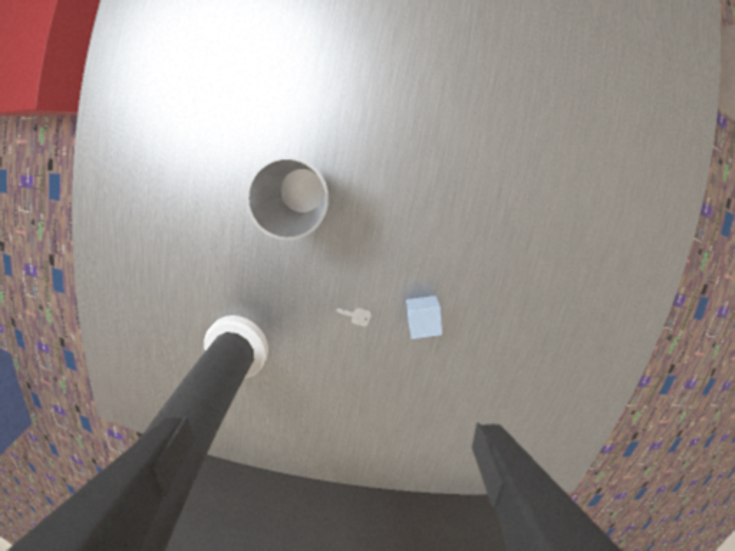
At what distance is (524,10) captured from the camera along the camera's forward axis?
1.177ft

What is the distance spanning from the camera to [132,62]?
38.0cm

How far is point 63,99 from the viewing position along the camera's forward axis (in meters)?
0.769

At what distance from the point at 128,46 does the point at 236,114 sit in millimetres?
206

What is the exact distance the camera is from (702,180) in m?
0.412

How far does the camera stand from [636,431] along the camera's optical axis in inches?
52.95

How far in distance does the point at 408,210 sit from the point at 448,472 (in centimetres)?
44.5

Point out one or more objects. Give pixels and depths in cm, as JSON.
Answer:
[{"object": "key", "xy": [358, 316], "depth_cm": 48.1}, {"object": "cube", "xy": [424, 317], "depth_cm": 44.2}, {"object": "cup", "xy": [286, 198], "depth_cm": 43.5}]

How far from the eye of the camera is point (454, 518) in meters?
0.725

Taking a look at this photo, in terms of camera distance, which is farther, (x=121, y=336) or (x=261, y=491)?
(x=261, y=491)

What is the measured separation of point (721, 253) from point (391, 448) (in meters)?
1.578

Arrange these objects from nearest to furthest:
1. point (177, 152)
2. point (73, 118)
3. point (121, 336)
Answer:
point (177, 152) → point (121, 336) → point (73, 118)

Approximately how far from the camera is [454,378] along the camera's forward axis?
1.680 feet

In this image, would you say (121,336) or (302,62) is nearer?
(302,62)

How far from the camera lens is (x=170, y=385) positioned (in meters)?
0.528

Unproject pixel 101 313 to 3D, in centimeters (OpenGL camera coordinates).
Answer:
(-42.3, -6.0, -49.2)

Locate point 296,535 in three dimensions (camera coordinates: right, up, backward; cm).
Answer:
(-14.3, -52.5, -62.4)

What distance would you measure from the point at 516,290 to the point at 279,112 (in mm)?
373
